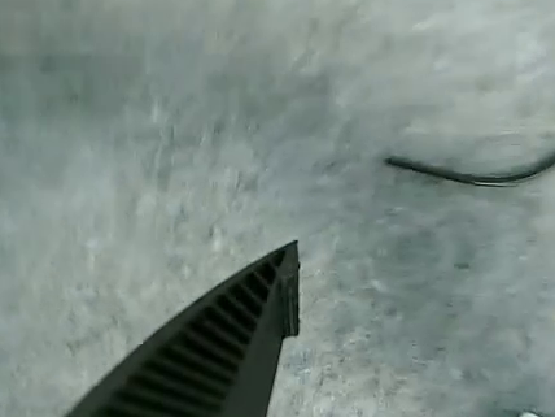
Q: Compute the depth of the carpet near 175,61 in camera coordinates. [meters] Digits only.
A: 0.230
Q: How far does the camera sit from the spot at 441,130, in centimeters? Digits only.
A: 21.9
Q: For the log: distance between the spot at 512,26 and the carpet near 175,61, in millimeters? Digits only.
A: 130
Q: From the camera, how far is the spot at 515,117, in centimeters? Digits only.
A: 21.5
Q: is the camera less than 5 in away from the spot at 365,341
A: no
